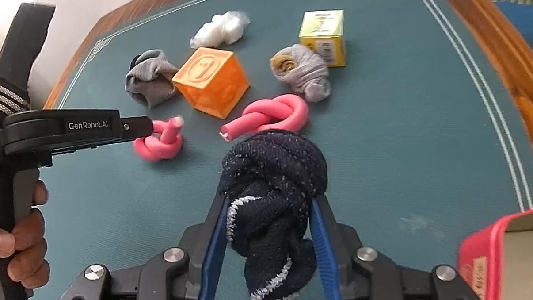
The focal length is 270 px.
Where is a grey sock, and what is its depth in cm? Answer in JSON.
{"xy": [150, 75], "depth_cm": 31.3}
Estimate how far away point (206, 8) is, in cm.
47.3
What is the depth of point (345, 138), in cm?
24.5
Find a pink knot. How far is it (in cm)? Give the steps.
Location: (287, 108)
Edges: (230, 121), (308, 110)
Span in the image = sqrt((308 - 230)^2 + (121 - 110)^2) = 79 px
Actual span ≈ 7.2 cm
Depth = focal length * actual span / span in the image = 270 * 7.2 / 79 = 24.6 cm
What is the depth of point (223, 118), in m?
0.298
